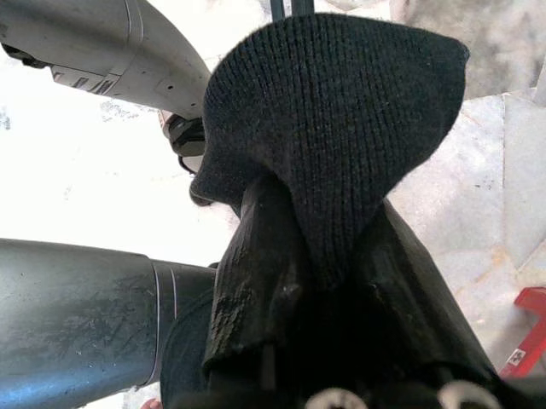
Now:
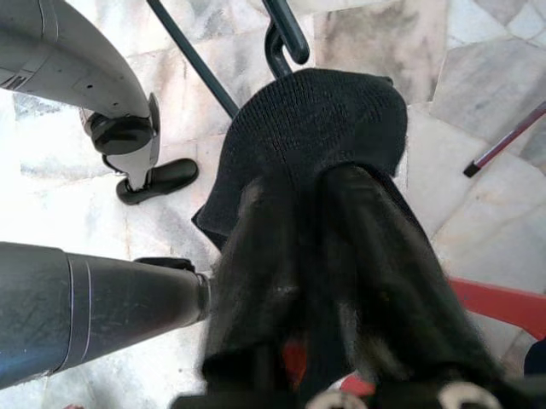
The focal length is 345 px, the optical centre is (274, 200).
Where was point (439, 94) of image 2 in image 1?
[544, 78]
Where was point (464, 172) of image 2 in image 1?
out of view
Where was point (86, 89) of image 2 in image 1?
[167, 91]
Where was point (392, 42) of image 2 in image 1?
[484, 22]
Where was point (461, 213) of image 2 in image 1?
out of view
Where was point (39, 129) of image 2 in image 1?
[122, 134]
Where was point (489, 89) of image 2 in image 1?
out of view
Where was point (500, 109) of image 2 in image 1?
out of view
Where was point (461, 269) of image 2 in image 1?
out of view
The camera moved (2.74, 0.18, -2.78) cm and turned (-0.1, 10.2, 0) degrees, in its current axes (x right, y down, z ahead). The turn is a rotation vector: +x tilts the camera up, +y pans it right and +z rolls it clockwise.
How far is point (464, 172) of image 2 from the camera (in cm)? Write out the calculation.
Same point in image 1: out of view, so can't triangulate
Depth ≈ 77.2 cm
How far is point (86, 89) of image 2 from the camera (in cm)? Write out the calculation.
Same point in image 1: (167, 91)
Lens distortion: small
With the camera's turn undone = (167, 91) rotated by (0.1, -10.2, 0) degrees = (95, 82)
Disparity in x = 95 − 86 = 9 px, too small to triangulate
Depth ≈ 35.1 cm
